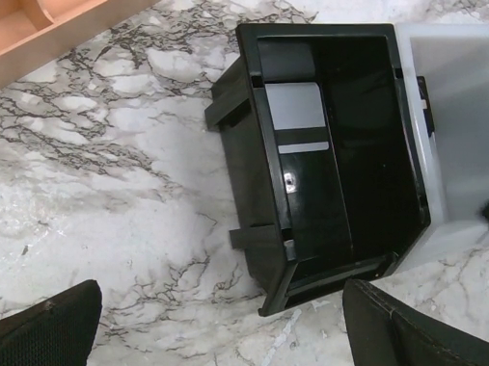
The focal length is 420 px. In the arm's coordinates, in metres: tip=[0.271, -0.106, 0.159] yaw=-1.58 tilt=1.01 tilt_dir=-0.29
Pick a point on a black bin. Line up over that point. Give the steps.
Black bin: at (308, 111)
Where the gripper would land: (140, 278)
Offset right in the picture ≈ 0.134 m
Offset up in the picture ≈ 0.136 m
Picture right, in the arm's axes = (cos(yaw), sin(yaw)) = (cos(-1.58), sin(-1.58)) = (-0.009, -1.000)
Picture up, in the arm's axes = (-sin(yaw), cos(yaw)) = (1.000, -0.009)
Move = offset right × picture right + offset up × picture up = 0.134 × (-0.009, -1.000) + 0.136 × (1.000, -0.009) = (0.135, -0.135) m
New position = tip + move = (0.271, -0.106) + (0.135, -0.135) = (0.406, -0.241) m
Length of the move = √(0.135² + (-0.135)²) = 0.191 m
Already lined up (within 0.02 m)? 0.191 ≥ 0.02, so no
